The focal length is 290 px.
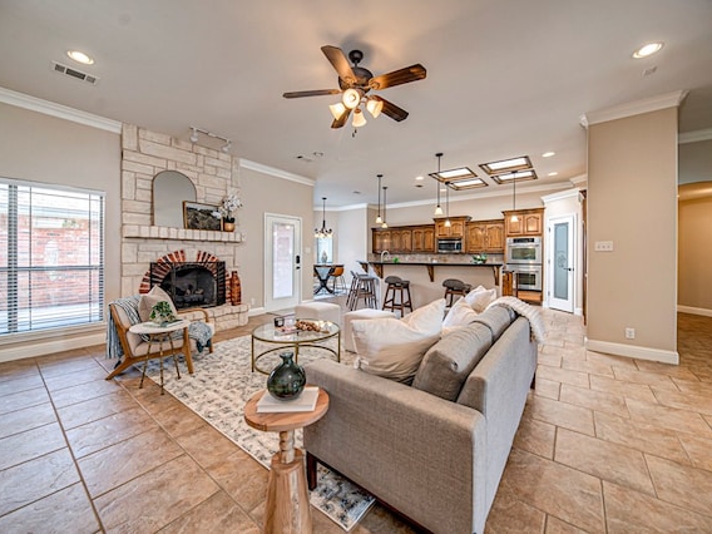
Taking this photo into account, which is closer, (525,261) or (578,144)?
(578,144)

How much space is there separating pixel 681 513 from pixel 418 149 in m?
4.67

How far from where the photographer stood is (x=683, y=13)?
7.07ft

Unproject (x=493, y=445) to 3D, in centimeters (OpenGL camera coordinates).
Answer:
(58, -76, -127)

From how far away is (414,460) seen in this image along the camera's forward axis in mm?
1173

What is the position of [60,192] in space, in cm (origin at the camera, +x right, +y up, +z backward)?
(-369, 93, -357)

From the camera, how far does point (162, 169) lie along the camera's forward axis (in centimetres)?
434

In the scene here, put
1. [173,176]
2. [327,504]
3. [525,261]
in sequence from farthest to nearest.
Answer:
[525,261], [173,176], [327,504]

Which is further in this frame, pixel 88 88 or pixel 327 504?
pixel 88 88

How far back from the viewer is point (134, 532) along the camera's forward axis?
4.16ft

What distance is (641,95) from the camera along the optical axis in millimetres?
3244

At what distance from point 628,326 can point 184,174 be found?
251 inches

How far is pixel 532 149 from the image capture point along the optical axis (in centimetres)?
487

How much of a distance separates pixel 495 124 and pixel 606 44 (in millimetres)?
1520

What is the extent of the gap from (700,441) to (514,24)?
10.3 ft

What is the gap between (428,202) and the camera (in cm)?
913

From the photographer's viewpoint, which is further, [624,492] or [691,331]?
[691,331]

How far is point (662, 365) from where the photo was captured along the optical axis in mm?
3300

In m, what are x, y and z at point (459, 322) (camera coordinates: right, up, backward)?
(0.79, -0.43, -2.28)

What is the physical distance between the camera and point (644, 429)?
2117 millimetres

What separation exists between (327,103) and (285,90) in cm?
51

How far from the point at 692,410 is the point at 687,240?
5.64 metres

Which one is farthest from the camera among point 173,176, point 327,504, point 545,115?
point 173,176
